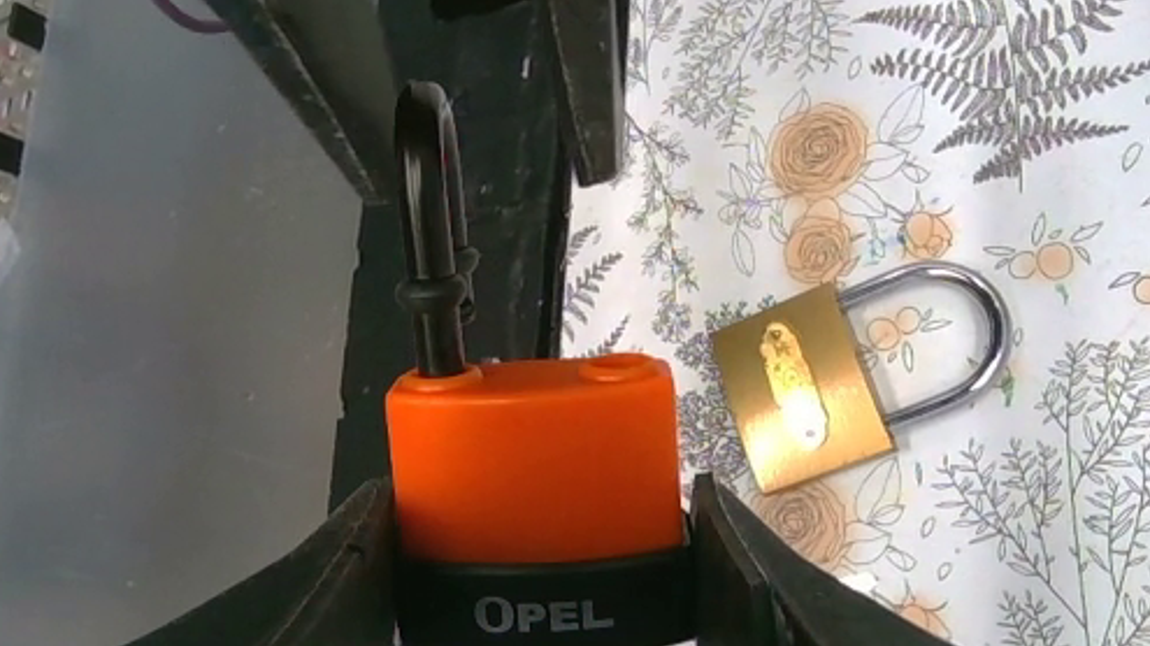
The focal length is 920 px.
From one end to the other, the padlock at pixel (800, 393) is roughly 10 cm.
